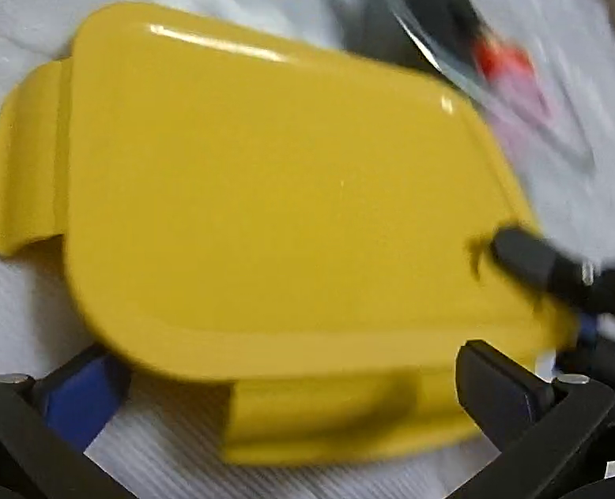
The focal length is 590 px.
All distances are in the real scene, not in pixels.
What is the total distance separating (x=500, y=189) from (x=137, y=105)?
0.150 meters

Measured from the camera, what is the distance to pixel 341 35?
0.310m

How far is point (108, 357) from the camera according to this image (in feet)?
0.405

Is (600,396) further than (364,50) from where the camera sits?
No

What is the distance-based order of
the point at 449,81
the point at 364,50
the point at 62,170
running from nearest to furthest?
the point at 62,170, the point at 449,81, the point at 364,50

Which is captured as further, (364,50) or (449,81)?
(364,50)

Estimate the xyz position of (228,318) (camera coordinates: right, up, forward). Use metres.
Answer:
(-0.019, -0.017, 0.143)

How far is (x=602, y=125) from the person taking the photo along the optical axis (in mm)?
663

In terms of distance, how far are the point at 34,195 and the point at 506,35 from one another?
21.17 inches

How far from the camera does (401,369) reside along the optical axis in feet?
0.525

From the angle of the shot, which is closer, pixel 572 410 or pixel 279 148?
pixel 572 410

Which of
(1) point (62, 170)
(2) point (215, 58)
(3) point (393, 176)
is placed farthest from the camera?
(3) point (393, 176)

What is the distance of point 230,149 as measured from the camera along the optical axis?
166mm

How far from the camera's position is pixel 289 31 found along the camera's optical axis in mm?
276

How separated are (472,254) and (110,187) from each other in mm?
129

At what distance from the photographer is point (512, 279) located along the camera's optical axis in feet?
0.692

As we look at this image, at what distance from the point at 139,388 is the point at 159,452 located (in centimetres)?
1.8

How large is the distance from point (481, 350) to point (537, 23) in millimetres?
675

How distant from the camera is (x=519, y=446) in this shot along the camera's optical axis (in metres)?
0.080

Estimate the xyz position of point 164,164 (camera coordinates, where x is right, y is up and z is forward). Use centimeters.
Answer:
(-3.7, 2.2, 15.1)

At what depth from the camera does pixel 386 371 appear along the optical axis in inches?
6.19

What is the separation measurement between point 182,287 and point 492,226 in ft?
0.423

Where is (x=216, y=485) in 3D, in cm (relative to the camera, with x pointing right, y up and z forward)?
(-2.5, -6.6, 15.5)
